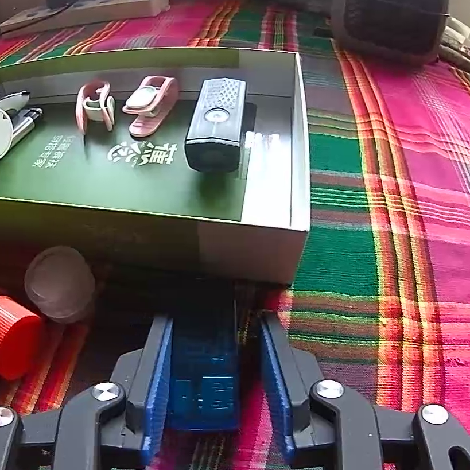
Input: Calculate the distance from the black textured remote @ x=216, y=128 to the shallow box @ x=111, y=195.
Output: 6 centimetres or so.
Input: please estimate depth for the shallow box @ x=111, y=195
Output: The shallow box @ x=111, y=195 sits about 18 centimetres away.
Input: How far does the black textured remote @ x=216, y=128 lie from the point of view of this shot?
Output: The camera is 17 centimetres from the black textured remote @ x=216, y=128.
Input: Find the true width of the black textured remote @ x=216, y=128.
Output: 3 centimetres or so.
